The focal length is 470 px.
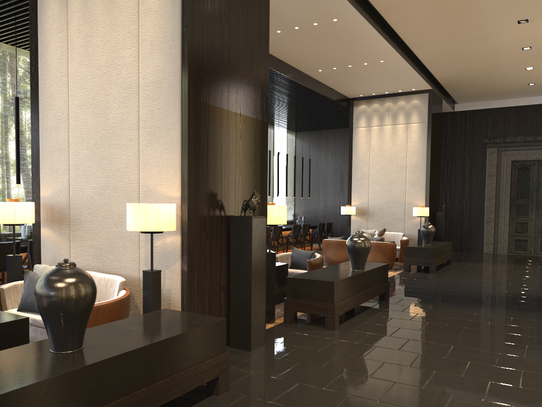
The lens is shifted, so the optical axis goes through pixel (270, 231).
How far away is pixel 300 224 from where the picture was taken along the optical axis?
12832 mm

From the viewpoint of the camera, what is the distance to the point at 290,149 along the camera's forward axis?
16.7 m

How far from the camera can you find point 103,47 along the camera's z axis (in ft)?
14.1

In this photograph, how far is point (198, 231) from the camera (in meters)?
3.95

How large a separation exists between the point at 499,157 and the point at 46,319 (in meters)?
13.6

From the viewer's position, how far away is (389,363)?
3.92 metres

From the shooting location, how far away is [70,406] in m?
2.22

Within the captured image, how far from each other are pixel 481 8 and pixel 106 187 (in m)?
6.34

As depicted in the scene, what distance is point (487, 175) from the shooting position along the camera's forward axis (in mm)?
13505

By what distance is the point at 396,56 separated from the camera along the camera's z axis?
29.3 ft

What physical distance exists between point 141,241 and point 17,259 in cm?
144

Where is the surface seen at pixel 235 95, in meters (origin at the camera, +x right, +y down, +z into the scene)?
(-0.33, -1.26, 4.34)

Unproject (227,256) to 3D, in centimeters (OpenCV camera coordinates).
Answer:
(-40, 23, 433)

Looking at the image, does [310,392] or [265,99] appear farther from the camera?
[265,99]

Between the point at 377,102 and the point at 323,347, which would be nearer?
the point at 323,347

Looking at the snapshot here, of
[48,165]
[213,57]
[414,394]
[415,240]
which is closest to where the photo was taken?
[414,394]

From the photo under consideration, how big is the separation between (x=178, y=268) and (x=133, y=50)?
196 cm

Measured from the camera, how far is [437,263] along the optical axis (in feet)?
31.0

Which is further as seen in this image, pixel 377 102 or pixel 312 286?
pixel 377 102

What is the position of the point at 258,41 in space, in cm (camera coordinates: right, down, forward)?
(-12, -188, 464)

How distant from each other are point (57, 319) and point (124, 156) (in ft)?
6.96

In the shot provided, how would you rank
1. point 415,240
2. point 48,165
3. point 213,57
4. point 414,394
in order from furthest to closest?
point 415,240 > point 48,165 > point 213,57 > point 414,394

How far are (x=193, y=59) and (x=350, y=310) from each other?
140 inches
